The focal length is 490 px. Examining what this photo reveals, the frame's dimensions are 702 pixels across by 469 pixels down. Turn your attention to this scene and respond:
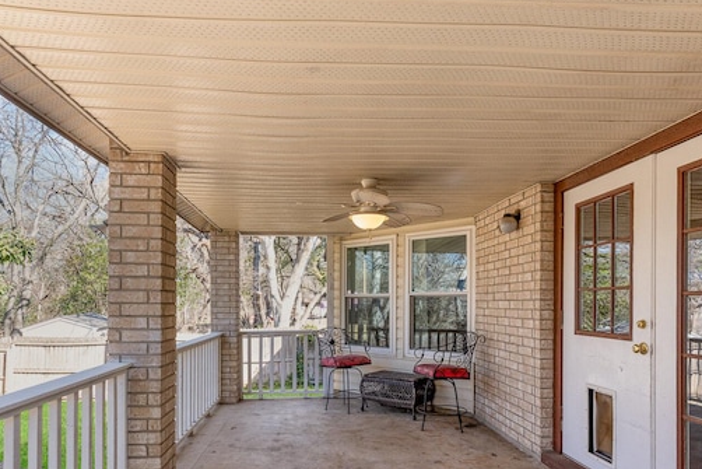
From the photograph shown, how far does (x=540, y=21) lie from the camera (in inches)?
63.7

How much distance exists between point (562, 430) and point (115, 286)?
10.8ft

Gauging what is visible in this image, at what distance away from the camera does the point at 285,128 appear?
2578 millimetres

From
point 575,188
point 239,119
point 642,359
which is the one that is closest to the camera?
point 239,119

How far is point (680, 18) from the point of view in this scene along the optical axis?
1.61 meters

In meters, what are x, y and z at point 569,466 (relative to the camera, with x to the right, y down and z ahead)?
(1.52, 1.61, 3.39)

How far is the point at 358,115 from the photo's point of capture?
7.91ft

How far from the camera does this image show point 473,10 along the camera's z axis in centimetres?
155

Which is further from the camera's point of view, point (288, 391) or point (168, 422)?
point (288, 391)

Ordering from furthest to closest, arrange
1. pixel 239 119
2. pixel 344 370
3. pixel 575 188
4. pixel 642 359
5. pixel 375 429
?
1. pixel 344 370
2. pixel 375 429
3. pixel 575 188
4. pixel 642 359
5. pixel 239 119

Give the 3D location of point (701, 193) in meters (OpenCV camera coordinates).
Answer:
(1.76, -0.20, 2.55)

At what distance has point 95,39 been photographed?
1.65 m

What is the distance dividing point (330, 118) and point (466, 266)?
3.59 metres

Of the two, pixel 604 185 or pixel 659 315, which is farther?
pixel 604 185

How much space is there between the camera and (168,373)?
295 centimetres

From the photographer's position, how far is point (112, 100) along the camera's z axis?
2.16 meters

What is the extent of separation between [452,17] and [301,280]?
43.7ft

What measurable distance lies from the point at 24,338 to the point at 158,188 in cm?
792

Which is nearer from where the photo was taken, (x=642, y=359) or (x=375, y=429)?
(x=642, y=359)

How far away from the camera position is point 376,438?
173 inches

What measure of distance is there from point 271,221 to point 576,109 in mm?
3883

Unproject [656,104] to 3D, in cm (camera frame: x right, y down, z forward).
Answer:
(141, -60, 235)

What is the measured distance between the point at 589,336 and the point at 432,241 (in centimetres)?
275
